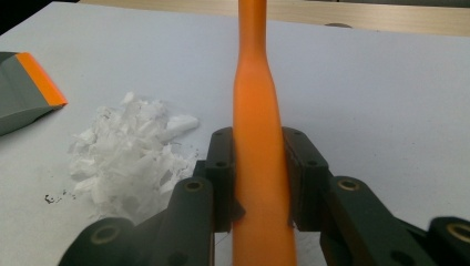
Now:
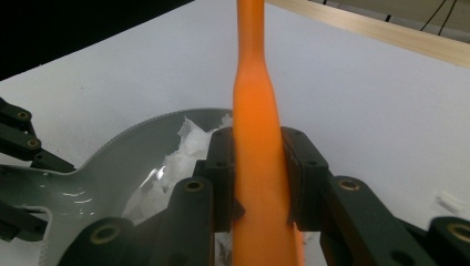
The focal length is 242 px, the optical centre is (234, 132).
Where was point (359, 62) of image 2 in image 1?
[160, 33]
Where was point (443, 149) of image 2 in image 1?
[202, 77]
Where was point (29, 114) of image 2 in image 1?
out of view
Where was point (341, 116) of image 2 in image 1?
[137, 78]
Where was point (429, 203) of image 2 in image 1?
[183, 115]
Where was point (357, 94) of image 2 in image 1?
[152, 58]
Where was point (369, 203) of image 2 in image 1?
on the gripper
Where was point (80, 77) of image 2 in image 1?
out of view
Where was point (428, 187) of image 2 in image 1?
[185, 106]
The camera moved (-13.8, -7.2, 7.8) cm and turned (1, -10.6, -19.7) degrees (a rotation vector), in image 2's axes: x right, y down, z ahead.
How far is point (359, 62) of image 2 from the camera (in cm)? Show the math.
Match in image 1: (160, 33)
Lens distortion: small
Without the rotation = (160, 33) rotated by (-1, 10.6, 19.7) degrees = (242, 29)
Disparity in x = 242 - 359 = -117 px
Pixels from centre = 242 - 234 = 8 px
Depth = (focal length · move right - pixels from centre · move ahead) / disparity = (242 · (-13.8) - 8 · 7.8) / (-117) = (-3339.6 - 62.4) / (-117) = -3402 / (-117) = 29.1 cm
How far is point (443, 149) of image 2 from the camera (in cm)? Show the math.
Match in image 1: (202, 77)
Lens distortion: small
Without the rotation = (202, 77) rotated by (-1, 10.6, 19.7) degrees = (266, 81)
Disparity in x = 266 - 443 = -177 px
Pixels from centre = 266 - 234 = 32 px
Depth = (focal length · move right - pixels from centre · move ahead) / disparity = (242 · (-13.8) - 32 · 7.8) / (-177) = (-3339.6 - 249.6) / (-177) = -3589.2 / (-177) = 20.3 cm
